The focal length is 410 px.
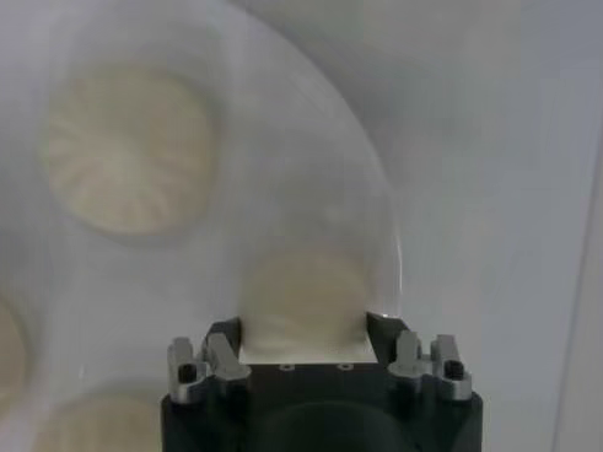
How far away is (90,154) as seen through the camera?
189mm

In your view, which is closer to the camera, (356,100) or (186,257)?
(186,257)

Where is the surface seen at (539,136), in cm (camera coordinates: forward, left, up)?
(30.7, -17.7, 6.6)

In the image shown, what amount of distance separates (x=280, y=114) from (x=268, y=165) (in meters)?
0.036

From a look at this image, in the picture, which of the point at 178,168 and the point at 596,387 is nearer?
the point at 178,168

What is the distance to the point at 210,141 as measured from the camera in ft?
0.688

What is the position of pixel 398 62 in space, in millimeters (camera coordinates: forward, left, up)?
(256, -60, 102)

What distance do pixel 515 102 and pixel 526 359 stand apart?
197 millimetres

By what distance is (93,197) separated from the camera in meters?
0.192

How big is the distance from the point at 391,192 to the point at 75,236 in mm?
182

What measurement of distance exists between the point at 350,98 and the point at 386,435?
0.185 m

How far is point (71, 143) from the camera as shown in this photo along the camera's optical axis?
186 millimetres

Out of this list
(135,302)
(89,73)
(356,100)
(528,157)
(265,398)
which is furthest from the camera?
(528,157)

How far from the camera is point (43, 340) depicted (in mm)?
190

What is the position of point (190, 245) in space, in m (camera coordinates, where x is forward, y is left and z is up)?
(0.215, 0.060, -0.010)

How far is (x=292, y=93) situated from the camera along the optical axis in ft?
0.721

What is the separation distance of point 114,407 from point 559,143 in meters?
0.352

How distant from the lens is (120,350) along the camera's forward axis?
20.4 centimetres

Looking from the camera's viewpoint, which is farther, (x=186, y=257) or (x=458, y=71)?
(x=458, y=71)

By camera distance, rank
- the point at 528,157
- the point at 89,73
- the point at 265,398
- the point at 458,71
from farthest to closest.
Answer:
the point at 528,157
the point at 458,71
the point at 89,73
the point at 265,398

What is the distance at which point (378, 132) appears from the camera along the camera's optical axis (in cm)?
25.4

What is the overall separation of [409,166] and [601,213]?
0.186 m

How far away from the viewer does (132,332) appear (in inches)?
8.11
